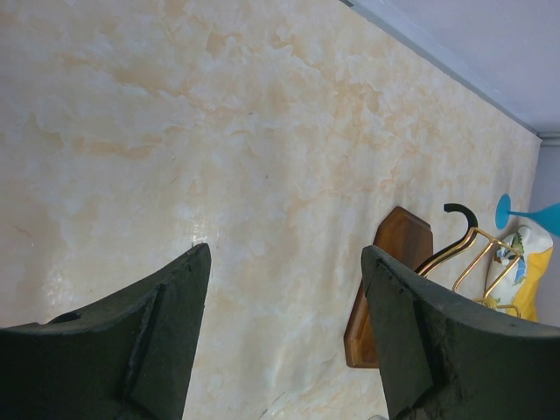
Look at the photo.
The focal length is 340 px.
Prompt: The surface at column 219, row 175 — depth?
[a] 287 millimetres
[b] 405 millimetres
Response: a

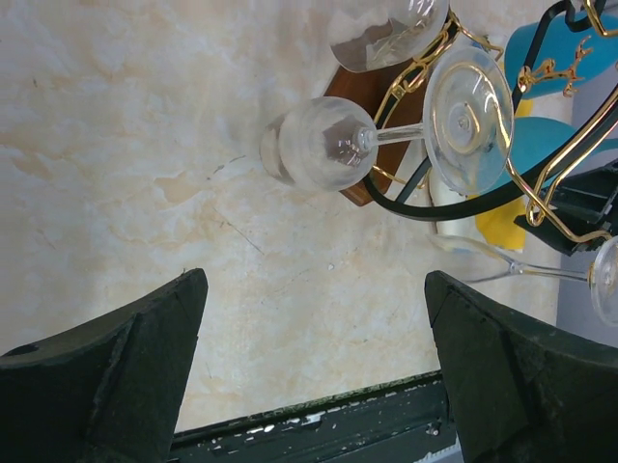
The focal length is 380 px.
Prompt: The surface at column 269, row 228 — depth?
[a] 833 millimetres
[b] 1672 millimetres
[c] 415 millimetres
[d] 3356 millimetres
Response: c

